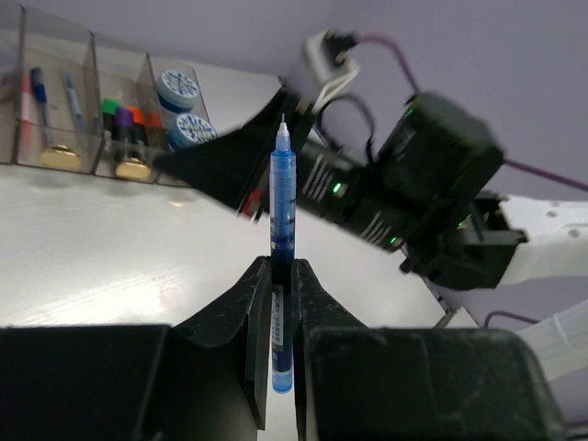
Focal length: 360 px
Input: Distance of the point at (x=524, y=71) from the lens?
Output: Roughly 25.3 in.
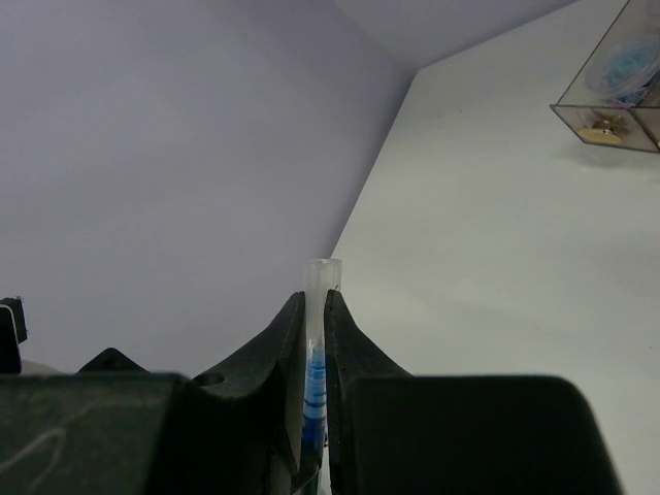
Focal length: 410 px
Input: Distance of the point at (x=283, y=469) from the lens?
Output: Roughly 2.6 in.
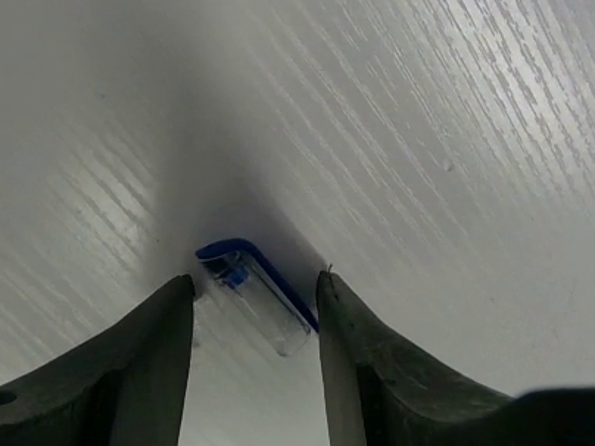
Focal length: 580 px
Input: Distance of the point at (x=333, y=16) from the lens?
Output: Roughly 5.0 in.
